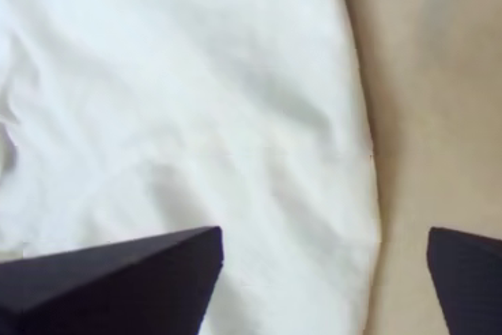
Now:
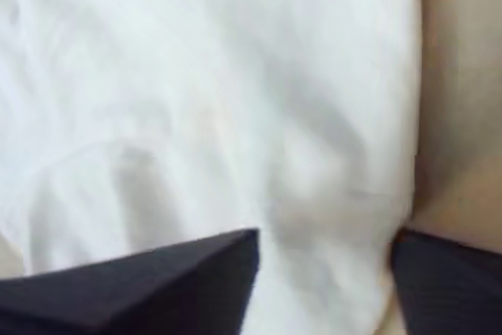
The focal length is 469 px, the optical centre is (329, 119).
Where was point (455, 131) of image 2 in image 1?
[394, 94]
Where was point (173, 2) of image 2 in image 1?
[166, 42]
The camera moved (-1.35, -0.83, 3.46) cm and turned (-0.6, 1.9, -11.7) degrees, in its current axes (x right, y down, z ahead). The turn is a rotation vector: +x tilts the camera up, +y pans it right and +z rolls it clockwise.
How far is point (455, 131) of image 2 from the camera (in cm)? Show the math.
Match in image 1: (394, 94)
Lens distortion: small
Corrected for the turn = (394, 94) rotated by (0.6, -1.9, 11.7) degrees = (383, 101)
Parallax in x = 383 - 455 = -72 px
Pixels from centre = 383 - 329 = 54 px
Depth = (focal length * move right - pixels from centre * move ahead) / parallax = (469 * (-1.35) - 54 * 3.46) / (-72) = (-633.15 - 186.84) / (-72) = -819.99 / (-72) = 11.4 cm
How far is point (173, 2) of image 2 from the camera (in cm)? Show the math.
Match in image 1: (166, 42)
Lens distortion: too large to triangulate
Depth ~ 13.5 cm
